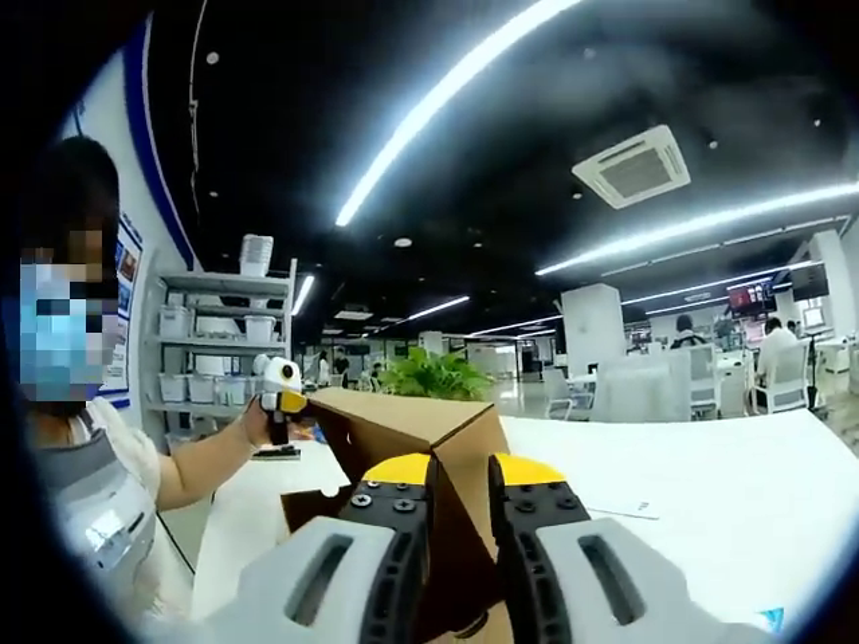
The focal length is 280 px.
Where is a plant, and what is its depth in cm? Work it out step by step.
Pixel: (424, 374)
Edges: (386, 369), (490, 378)
Apparent size = sqrt((490 - 386)^2 + (378 - 369)^2) = 104 px
Real size: about 33.4 cm
Depth = focal length * real size / apparent size = 280 * 33.4 / 104 = 89.9 cm
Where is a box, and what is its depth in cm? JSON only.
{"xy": [451, 432], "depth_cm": 11.7}
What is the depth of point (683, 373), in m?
0.81
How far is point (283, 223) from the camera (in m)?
2.67
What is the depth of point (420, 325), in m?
5.42
